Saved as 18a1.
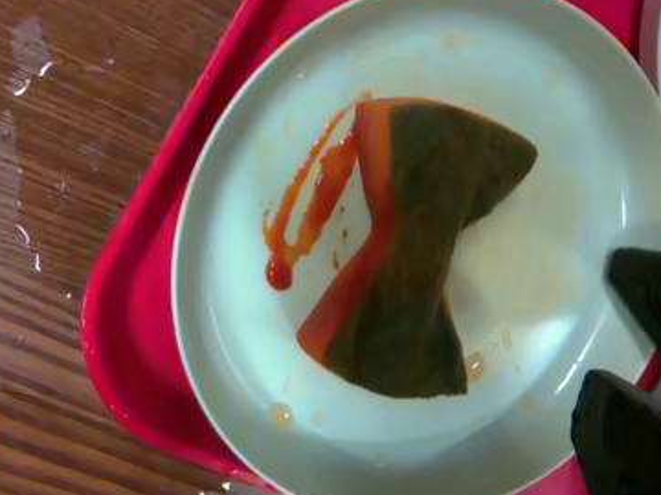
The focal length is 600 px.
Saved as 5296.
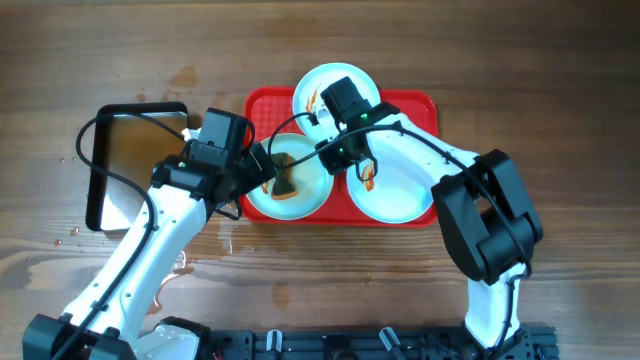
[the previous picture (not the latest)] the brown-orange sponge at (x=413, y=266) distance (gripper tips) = 9.4 centimetres
